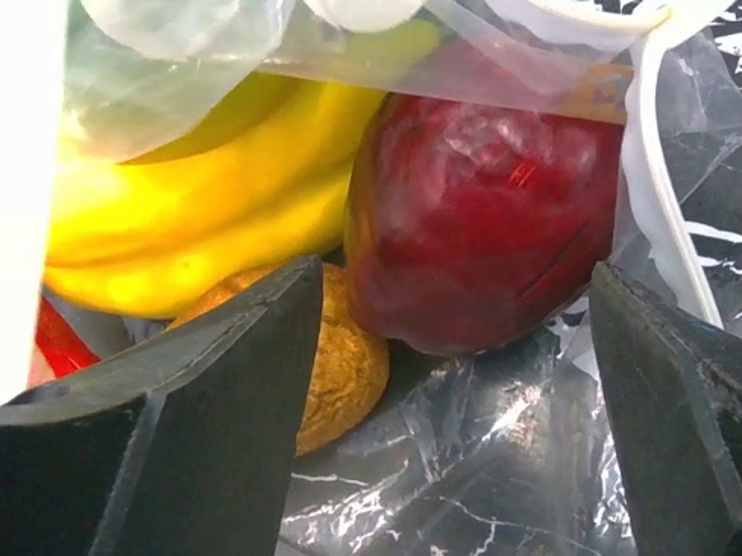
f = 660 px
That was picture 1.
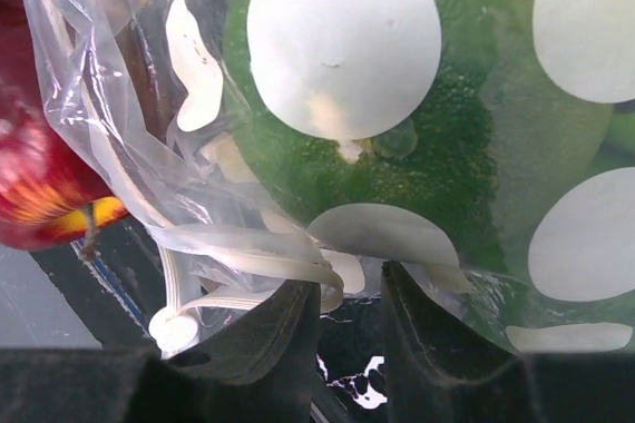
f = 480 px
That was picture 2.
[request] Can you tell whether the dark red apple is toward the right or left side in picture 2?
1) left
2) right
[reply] 1
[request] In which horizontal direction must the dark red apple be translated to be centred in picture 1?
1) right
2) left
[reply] 2
